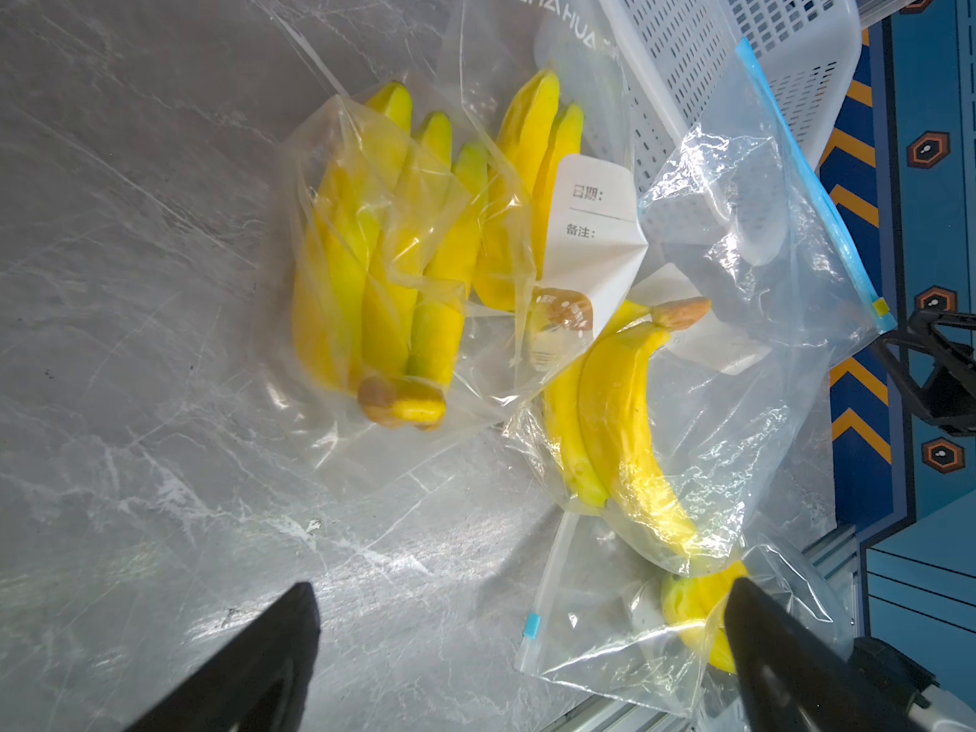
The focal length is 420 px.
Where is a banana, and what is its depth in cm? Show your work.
Pixel: (345, 229)
Edge pixels: (305, 242), (368, 257)
Size in the image = sqrt((368 - 305)^2 + (257 - 242)^2) = 65 px
Physical size ≈ 2.6 cm
Depth = focal length * physical size / size in the image = 420 * 2.6 / 65 = 16.8 cm
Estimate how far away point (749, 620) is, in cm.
8.9
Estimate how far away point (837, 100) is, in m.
0.410
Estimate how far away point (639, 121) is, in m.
0.279
